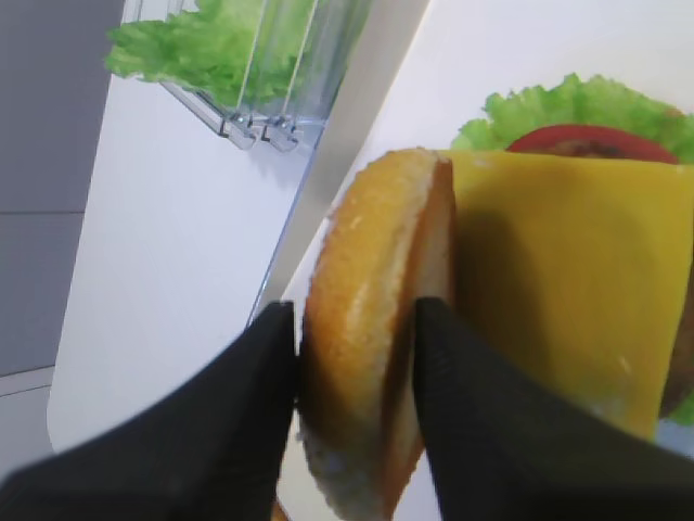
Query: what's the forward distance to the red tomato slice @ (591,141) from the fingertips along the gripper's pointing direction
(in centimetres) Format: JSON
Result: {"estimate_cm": 5.6}
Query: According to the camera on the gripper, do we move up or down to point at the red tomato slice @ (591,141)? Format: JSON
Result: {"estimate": "up"}
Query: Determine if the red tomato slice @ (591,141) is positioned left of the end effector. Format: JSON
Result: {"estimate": false}
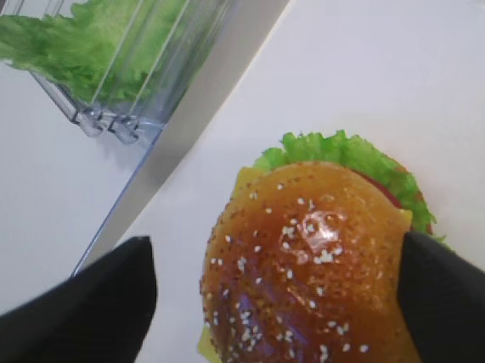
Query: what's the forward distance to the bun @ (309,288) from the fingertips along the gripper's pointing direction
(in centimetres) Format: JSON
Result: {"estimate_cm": 0.6}
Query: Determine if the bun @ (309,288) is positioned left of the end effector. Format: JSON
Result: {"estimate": false}
